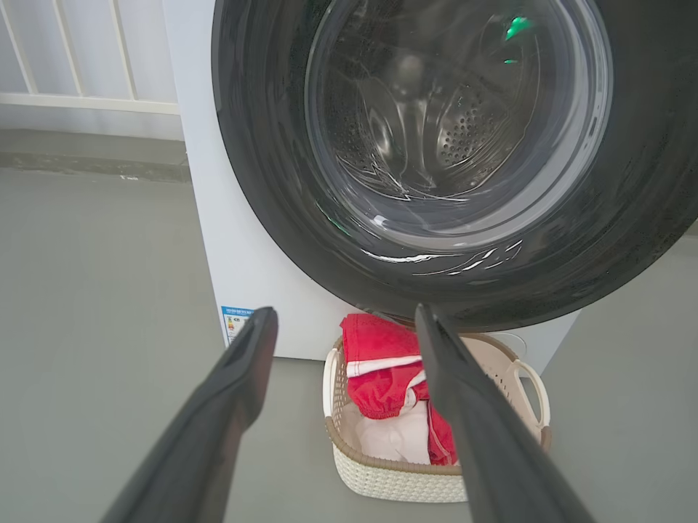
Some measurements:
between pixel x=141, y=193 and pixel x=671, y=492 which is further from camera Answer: Pixel x=141, y=193.
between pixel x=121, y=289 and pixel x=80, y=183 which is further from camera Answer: Pixel x=80, y=183.
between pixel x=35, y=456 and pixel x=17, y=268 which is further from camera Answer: Pixel x=17, y=268.
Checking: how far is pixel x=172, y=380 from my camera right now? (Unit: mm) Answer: About 577 mm.
